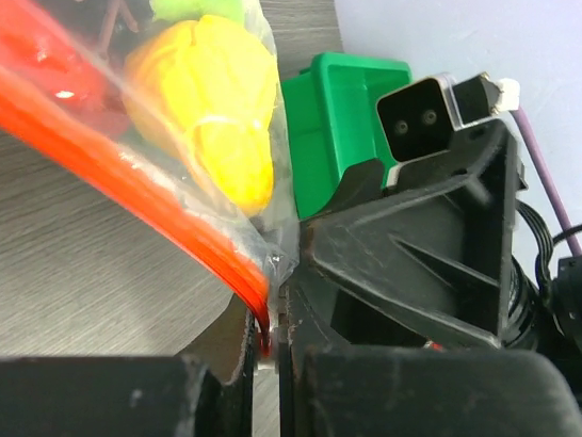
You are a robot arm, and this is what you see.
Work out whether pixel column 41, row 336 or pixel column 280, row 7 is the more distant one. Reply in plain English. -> As for pixel column 41, row 336 and pixel column 280, row 7, the farther away is pixel column 280, row 7.
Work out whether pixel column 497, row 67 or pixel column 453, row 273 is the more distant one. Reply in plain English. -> As for pixel column 497, row 67 and pixel column 453, row 273, the farther away is pixel column 497, row 67.
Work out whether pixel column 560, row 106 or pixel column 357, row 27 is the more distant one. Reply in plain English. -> As for pixel column 560, row 106 and pixel column 357, row 27, the farther away is pixel column 357, row 27.
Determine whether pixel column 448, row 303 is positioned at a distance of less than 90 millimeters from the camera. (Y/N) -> N.
